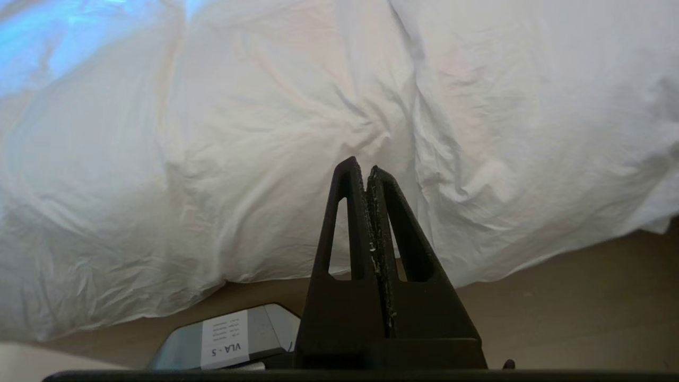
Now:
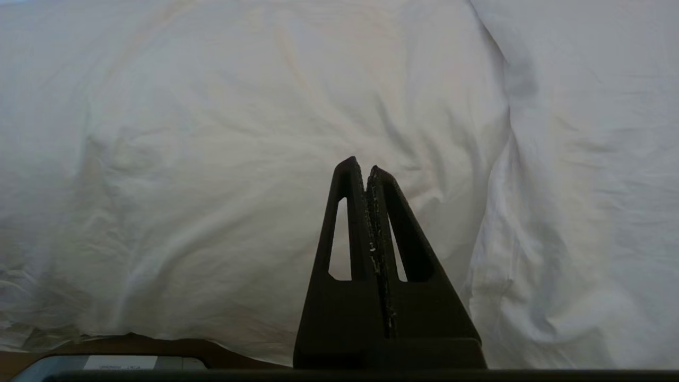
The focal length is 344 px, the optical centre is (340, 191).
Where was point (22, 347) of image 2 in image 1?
[156, 312]
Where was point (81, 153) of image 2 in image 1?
[166, 174]
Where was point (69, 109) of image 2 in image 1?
[145, 149]
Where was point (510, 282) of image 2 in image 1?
[438, 173]
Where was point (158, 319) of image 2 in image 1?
[241, 261]
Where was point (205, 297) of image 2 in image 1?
[267, 238]
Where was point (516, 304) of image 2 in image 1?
[446, 185]
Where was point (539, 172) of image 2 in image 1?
[437, 106]
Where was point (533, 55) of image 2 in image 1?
[420, 32]
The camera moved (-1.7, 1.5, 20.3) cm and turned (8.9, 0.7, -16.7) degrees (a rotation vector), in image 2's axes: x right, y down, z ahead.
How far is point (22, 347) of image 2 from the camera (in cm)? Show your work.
In image 1: (156, 312)
Lens distortion: small
With the camera's turn undone = (156, 312) rotated by (-8.9, -0.7, 16.7) degrees = (103, 312)
Shift in x = 103 - 22 = 81 px
Pixels from centre = 103 - 340 = -237 px
Depth = (focal length * move right - pixels from centre * move ahead) / shift = (344 * (-1.7) - (-237) * 20.3) / 81 = (-584.8 - (-4811.1)) / 81 = 4226.3 / 81 = 52.2 cm
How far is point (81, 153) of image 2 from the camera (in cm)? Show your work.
In image 1: (166, 174)
Lens distortion: small
With the camera's turn undone = (166, 174) rotated by (-8.9, -0.7, 16.7) degrees = (166, 177)
Shift in x = 166 - 81 = 85 px
Pixels from centre = 166 - 340 = -174 px
Depth = (focal length * move right - pixels from centre * move ahead) / shift = (344 * (-1.7) - (-174) * 20.3) / 85 = (-584.8 - (-3532.2)) / 85 = 2947.4 / 85 = 34.7 cm
